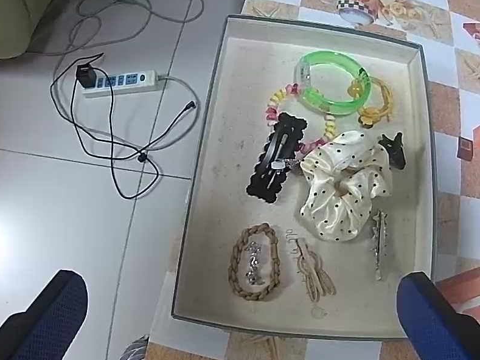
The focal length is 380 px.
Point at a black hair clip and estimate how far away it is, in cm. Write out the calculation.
Location: (275, 160)
Endpoints: (260, 197), (294, 117)
Apparent span = √((294 − 260)² + (197 − 117)²) = 87 px
Physical span ≈ 7.9 cm
Distance = focal length × physical span ÷ apparent span = 380 × 7.9 ÷ 87 = 34.5 cm
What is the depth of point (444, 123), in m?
0.361
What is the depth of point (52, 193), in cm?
93.2
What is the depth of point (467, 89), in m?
0.376
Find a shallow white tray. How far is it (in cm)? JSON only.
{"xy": [259, 53], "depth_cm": 38.6}
